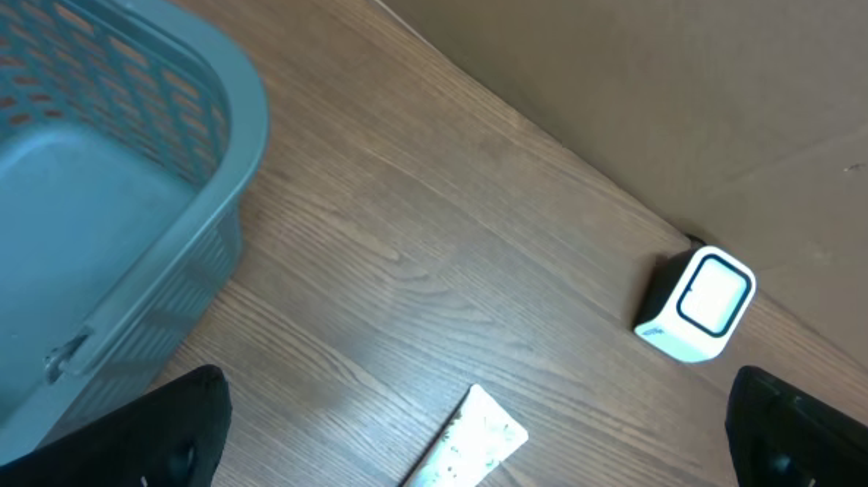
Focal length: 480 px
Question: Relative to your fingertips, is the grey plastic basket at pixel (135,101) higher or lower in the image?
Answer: higher

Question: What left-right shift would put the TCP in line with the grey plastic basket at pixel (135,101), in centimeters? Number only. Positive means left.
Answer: 25.2

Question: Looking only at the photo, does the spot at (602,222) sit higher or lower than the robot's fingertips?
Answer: higher

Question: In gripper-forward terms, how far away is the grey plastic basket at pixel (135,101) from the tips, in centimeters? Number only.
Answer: 28.6

